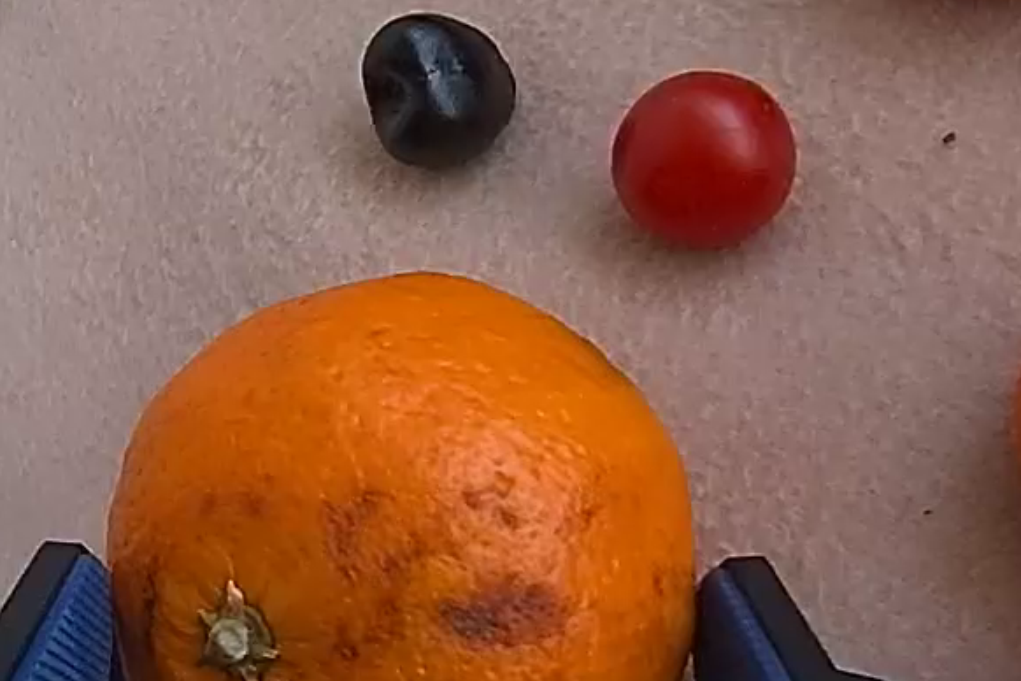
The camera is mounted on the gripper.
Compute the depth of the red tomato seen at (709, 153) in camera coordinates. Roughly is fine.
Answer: The camera is 14 centimetres from the red tomato seen at (709, 153).
